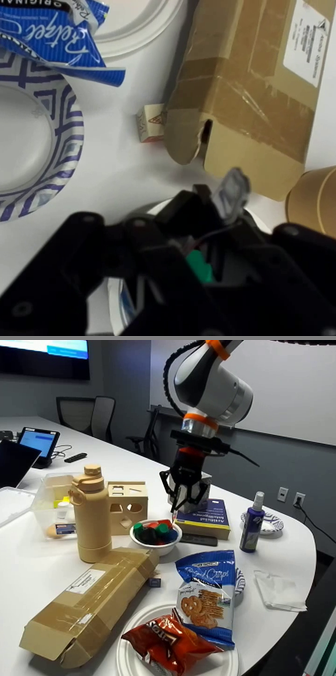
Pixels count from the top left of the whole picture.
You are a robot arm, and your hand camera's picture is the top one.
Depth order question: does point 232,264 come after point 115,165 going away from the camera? No
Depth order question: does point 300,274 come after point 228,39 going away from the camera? No
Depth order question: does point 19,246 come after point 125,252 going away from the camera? Yes
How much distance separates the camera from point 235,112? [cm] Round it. Close to 29 centimetres.
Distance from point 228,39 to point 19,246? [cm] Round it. Best guess: 25 centimetres.
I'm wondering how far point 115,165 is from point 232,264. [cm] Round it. About 23 centimetres apart.
